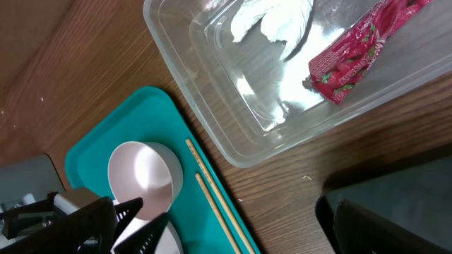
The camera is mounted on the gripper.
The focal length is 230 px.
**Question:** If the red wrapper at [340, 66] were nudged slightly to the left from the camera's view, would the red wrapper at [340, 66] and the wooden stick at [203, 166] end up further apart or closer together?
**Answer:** Closer together

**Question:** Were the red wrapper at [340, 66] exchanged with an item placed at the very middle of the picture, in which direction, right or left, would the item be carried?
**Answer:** Right

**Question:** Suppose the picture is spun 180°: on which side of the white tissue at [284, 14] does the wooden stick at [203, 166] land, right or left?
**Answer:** Right

